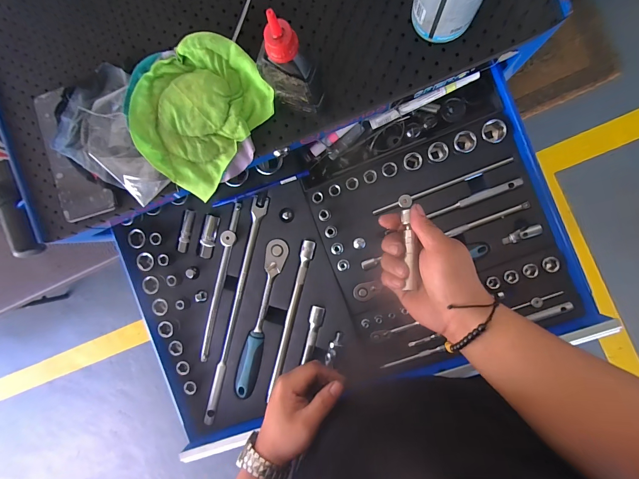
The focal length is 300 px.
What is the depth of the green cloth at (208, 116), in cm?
35.5
